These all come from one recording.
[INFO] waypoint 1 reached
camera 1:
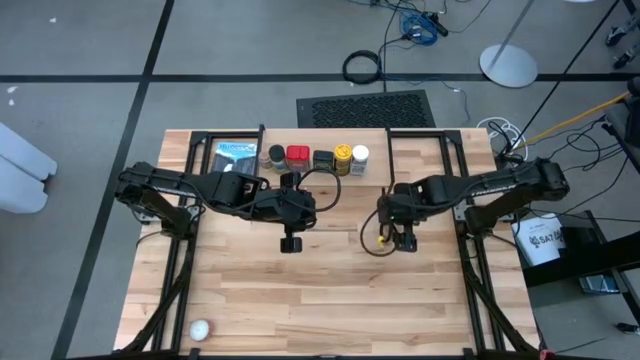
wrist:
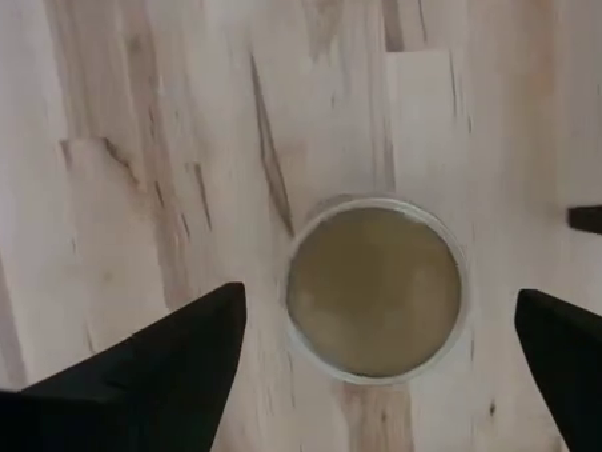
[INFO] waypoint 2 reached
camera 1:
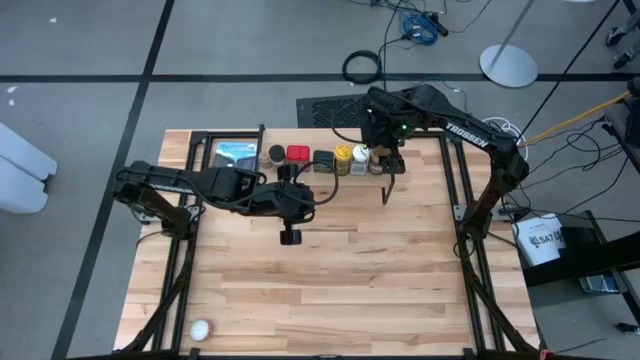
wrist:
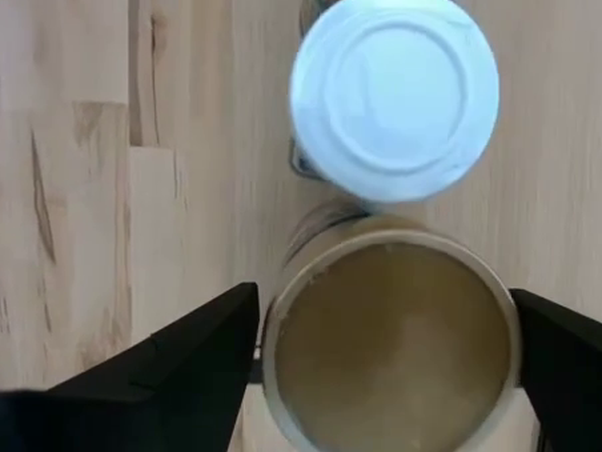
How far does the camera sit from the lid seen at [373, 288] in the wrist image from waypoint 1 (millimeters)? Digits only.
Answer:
130
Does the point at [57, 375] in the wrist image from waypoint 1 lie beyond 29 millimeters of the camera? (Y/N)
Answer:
Y
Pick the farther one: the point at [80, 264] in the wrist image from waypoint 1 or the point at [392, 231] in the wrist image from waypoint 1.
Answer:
point at [80, 264] in the wrist image from waypoint 1
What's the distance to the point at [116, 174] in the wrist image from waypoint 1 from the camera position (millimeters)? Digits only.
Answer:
245
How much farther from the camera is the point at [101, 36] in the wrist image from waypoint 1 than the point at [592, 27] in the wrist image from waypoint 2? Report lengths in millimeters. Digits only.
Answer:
47
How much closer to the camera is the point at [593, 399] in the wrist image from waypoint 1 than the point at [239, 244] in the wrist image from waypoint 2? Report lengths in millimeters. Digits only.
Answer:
278
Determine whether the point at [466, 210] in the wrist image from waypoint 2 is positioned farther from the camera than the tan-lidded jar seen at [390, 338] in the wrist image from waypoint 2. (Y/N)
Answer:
Y
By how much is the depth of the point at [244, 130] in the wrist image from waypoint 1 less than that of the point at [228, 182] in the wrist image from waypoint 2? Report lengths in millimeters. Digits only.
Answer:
110
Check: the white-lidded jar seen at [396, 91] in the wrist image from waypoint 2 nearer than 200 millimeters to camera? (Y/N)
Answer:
Y
